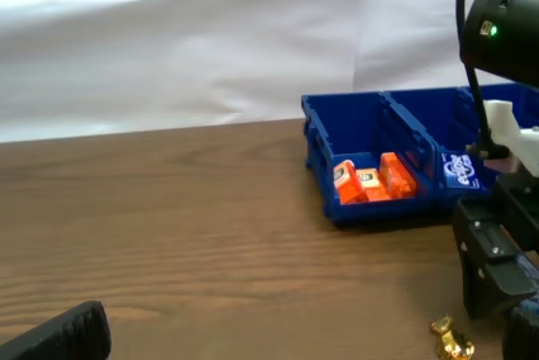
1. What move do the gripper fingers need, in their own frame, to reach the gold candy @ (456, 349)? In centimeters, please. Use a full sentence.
Relative to the gripper's fingertips, the gold candy @ (456, 349) is positioned 9.8 cm right, 14.9 cm down and 13.0 cm forward.
